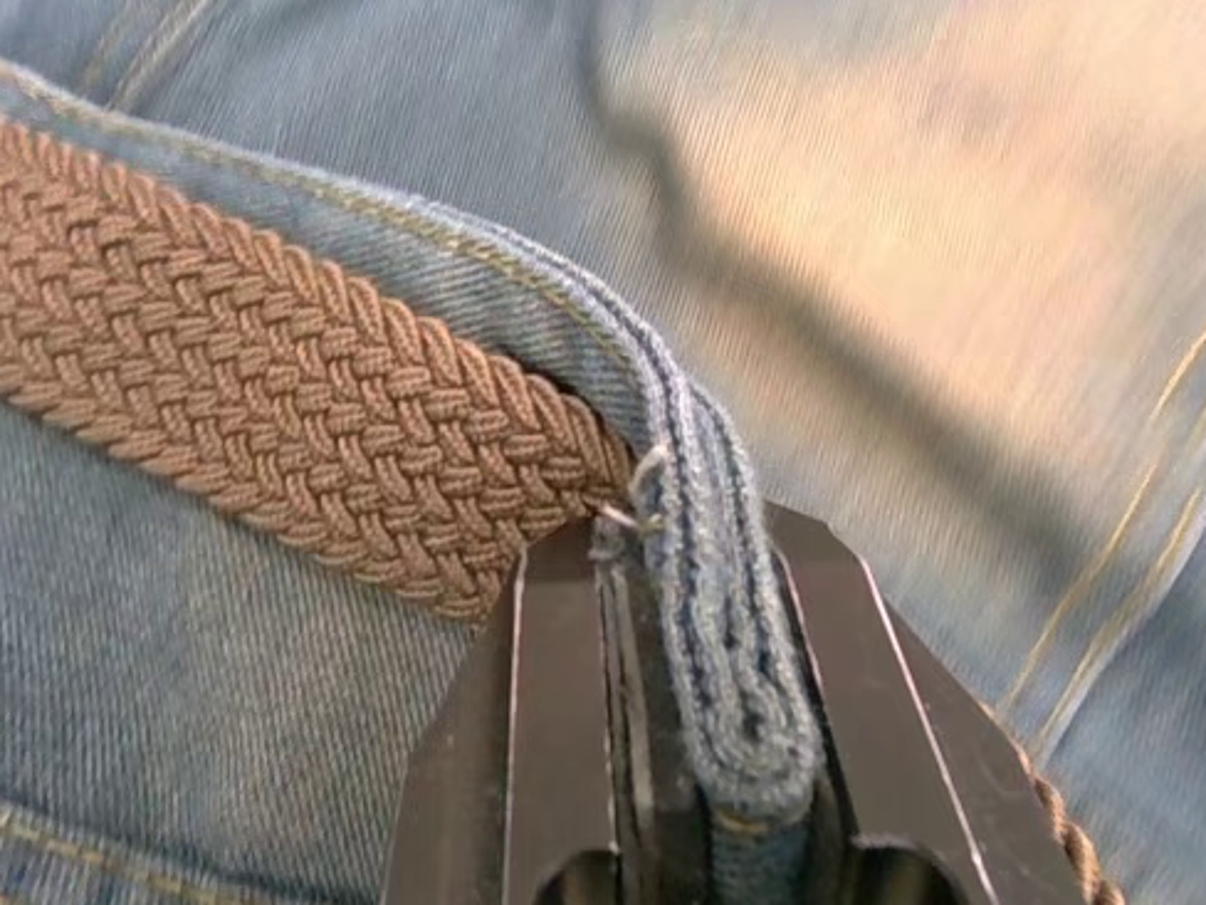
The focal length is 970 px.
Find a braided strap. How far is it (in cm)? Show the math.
Position in the image: (228, 362)
Endpoints: (149, 467), (266, 233)
Apparent size = sqrt((266 - 149)^2 + (467 - 233)^2) = 262 px
Actual size: about 2.8 cm
Distance = focal length * actual size / apparent size = 970 * 2.8 / 262 = 10.4 cm
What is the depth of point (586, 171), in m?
0.172
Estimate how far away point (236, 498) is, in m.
0.101
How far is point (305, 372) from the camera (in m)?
0.101
